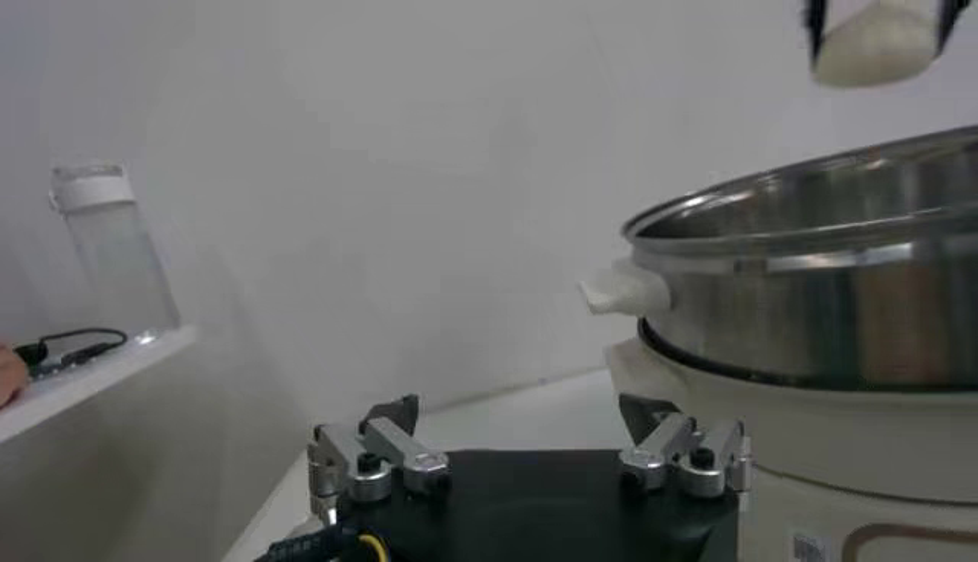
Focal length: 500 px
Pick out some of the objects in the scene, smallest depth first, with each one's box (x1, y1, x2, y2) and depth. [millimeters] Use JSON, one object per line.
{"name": "silver metal steamer pot", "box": [585, 127, 978, 389], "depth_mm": 199}
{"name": "white electric cooker", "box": [581, 128, 978, 562], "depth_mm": 211}
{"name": "white shelf", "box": [0, 327, 197, 443], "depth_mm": 409}
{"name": "black cable", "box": [14, 327, 128, 368], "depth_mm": 547}
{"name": "clear plastic bottle", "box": [50, 165, 180, 336], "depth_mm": 551}

